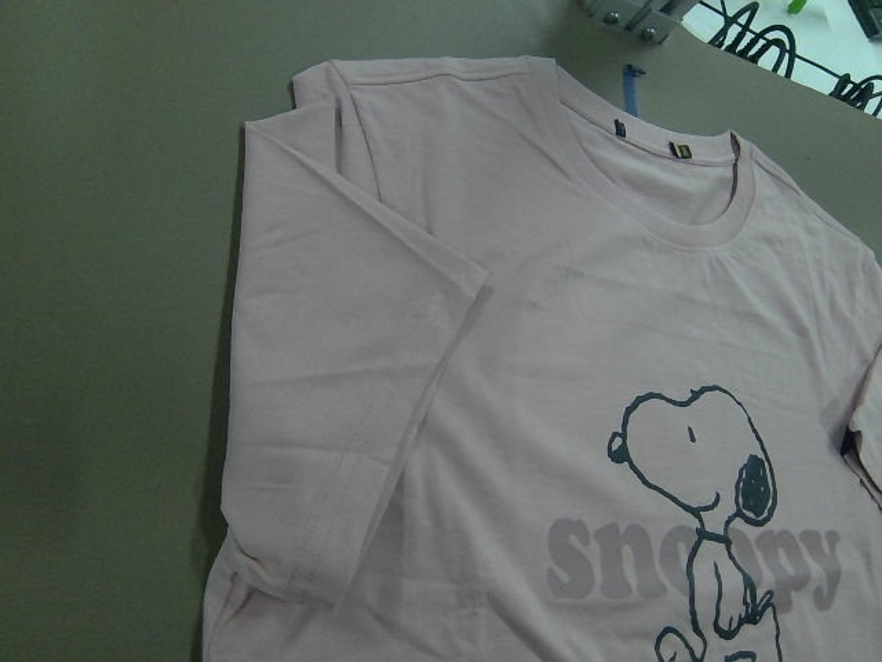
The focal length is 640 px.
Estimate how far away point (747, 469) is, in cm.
36.7
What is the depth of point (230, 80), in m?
0.30
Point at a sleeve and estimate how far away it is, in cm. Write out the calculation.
Position in the image: (353, 302)
Edge pixels: (338, 603), (367, 192)
Span in pixels = √((367 − 338)² + (603 − 192)²) = 412 px
True span ≈ 18.3 cm
Depth = focal length × true span ÷ span in pixels = 640 × 18.3 ÷ 412 = 28.4 cm
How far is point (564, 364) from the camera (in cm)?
33.0
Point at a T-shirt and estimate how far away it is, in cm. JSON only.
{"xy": [553, 355], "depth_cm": 32.9}
